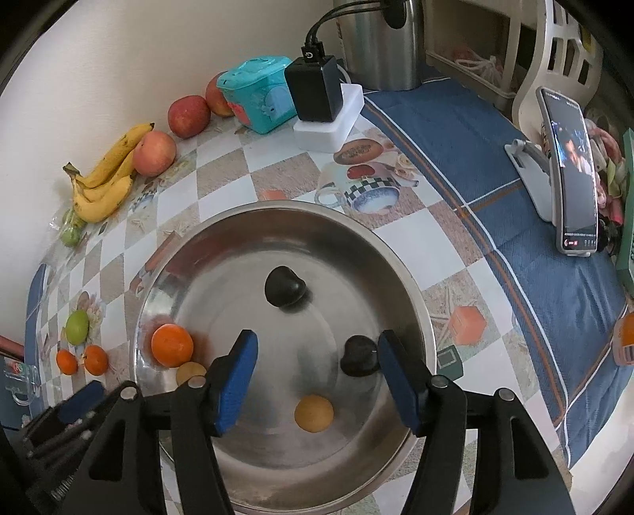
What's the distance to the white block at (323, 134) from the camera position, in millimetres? 216
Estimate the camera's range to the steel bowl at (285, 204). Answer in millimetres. 178
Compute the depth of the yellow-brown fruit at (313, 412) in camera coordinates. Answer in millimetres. 133
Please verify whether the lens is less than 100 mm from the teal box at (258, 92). no
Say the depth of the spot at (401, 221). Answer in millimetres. 190
